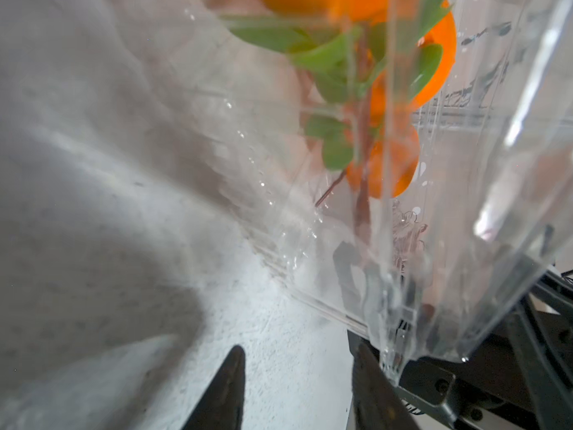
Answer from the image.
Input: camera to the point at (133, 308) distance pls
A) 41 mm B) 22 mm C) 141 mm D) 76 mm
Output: D) 76 mm
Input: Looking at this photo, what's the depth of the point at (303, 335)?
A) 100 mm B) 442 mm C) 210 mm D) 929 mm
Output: C) 210 mm
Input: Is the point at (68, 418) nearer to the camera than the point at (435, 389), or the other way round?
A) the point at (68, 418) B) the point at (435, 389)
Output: A) the point at (68, 418)
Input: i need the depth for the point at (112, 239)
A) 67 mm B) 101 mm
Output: A) 67 mm
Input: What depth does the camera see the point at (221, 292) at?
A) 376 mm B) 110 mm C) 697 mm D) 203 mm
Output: B) 110 mm
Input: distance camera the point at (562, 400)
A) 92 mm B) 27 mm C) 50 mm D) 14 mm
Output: A) 92 mm
